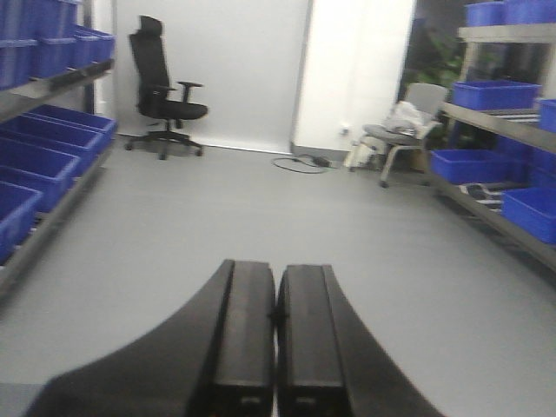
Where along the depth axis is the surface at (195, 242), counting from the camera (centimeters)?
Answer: roughly 224.6 centimeters
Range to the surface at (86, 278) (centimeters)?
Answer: roughly 179.3 centimeters
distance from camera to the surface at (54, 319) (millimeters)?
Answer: roughly 1525 millimeters
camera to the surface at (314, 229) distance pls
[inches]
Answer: roughly 103.5 inches
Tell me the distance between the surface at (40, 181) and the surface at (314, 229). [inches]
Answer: roughly 59.4 inches
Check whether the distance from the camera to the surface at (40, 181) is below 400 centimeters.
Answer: yes
